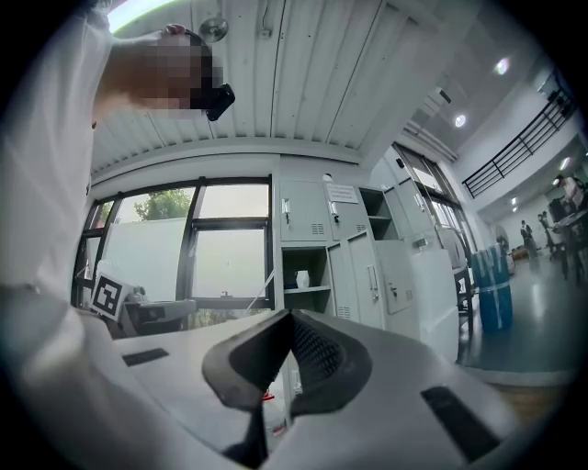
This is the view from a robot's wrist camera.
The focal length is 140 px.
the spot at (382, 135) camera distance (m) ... 1.297
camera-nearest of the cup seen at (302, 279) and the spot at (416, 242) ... cup seen at (302, 279)
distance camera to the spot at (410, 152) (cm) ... 308.1
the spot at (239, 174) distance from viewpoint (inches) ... 64.6
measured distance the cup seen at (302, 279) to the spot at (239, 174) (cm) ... 159.0
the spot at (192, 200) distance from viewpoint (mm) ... 1393
